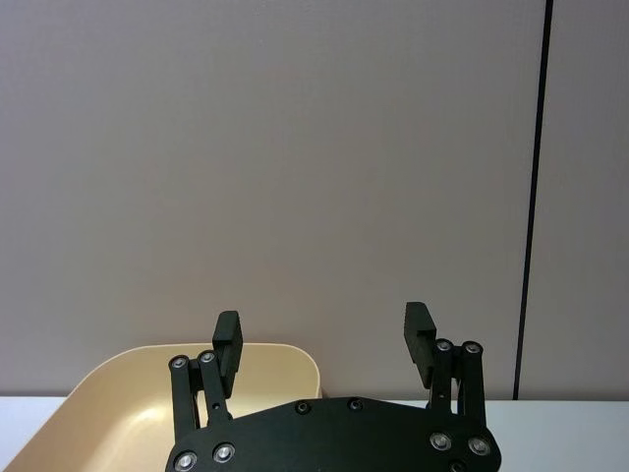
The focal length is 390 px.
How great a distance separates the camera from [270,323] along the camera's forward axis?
38.9cm

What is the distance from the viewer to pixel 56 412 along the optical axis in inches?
13.97

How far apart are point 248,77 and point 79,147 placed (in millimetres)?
164

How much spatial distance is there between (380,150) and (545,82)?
0.394ft

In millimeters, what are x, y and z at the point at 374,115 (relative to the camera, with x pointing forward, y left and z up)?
(286, -43, 89)

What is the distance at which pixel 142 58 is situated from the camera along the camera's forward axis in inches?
11.50

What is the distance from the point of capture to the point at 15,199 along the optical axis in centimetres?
36.1

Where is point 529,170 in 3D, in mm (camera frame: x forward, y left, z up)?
(290, -161, 50)

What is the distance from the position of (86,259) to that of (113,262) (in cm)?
2.9

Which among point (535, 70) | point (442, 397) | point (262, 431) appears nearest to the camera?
point (262, 431)

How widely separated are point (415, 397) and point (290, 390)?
133 millimetres

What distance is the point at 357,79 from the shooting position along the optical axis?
27.8 cm

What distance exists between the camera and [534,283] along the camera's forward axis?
32.9 centimetres

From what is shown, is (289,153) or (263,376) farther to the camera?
(263,376)

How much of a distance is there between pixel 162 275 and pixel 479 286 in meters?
0.297

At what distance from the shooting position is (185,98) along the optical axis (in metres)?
0.300

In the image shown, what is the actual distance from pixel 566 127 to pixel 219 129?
256 millimetres

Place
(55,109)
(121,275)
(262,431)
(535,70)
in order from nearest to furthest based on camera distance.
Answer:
(262,431) → (535,70) → (55,109) → (121,275)

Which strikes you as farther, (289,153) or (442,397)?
(289,153)

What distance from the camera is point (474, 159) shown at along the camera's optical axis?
292 millimetres

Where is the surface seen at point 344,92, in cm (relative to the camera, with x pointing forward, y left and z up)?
(28.2, -2.0, 10.5)

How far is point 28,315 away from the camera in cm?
43.0

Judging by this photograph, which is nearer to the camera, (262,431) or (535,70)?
(262,431)
